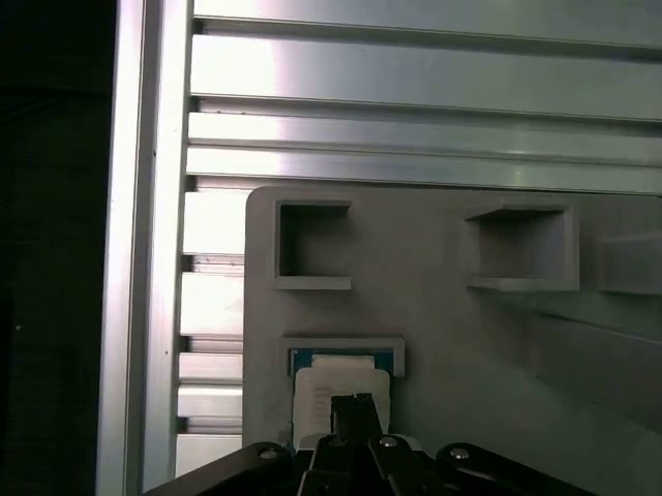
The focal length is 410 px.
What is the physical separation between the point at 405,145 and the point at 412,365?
111 millimetres

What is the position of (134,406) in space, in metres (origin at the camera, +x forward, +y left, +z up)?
(0.202, 0.096, -0.077)

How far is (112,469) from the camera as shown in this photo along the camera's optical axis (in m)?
0.20

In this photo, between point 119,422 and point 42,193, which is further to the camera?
point 42,193

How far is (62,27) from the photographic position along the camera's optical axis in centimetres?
100.0

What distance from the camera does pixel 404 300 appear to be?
202 millimetres

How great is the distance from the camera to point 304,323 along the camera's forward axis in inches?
7.83

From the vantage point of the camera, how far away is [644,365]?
0.451 ft

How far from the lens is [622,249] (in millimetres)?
192

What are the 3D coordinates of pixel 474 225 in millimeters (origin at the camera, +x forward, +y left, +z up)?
(205, -73, 13)

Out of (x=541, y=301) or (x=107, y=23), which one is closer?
(x=541, y=301)

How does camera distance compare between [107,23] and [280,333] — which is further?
[107,23]

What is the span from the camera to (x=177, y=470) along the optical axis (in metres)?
0.20

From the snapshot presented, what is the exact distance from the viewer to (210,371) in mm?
204

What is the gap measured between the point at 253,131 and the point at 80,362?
103.3 cm

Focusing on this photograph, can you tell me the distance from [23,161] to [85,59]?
0.30m

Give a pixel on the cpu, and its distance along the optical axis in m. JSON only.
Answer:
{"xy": [341, 375], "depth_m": 0.184}

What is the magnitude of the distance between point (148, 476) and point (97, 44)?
1.13 metres
